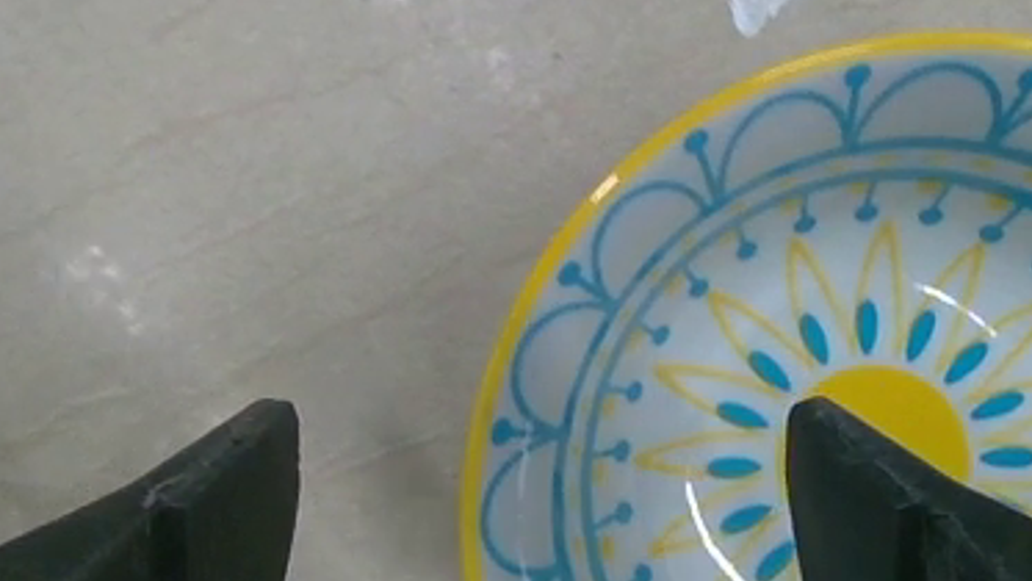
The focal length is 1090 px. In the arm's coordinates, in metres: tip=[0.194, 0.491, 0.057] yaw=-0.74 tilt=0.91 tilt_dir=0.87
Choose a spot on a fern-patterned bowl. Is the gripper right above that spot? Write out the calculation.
Fern-patterned bowl: at (1019, 250)
Spot straight below the gripper: (541, 423)
Error right in the picture ≈ 0.070 m
Error up in the picture ≈ 0.024 m
Picture right, in the arm's axes = (cos(yaw), sin(yaw)) = (cos(-0.74), sin(-0.74)) = (0.738, -0.674)
Picture up, in the arm's axes = (-sin(yaw), cos(yaw)) = (0.674, 0.738)
Move = error right × picture right + error up × picture up = 0.070 × (0.738, -0.674) + 0.024 × (0.674, 0.738) = (0.068, -0.029) m
New position = tip + move = (0.194, 0.491) + (0.068, -0.029) = (0.262, 0.462) m
Length of the move = √(0.068² + (-0.029)²) = 0.074 m
Lined up (within 0.02 m)? 0.074 ≥ 0.02, so no
